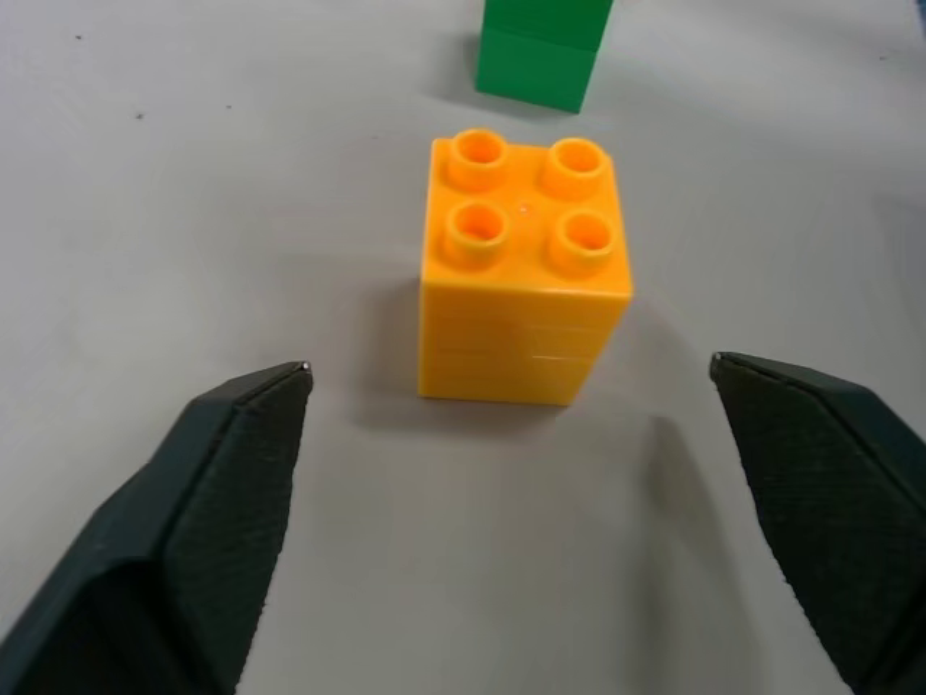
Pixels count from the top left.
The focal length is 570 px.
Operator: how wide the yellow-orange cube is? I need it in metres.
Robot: 0.032 m
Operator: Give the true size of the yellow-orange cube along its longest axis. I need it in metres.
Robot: 0.047 m
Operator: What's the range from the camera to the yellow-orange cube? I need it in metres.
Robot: 0.087 m
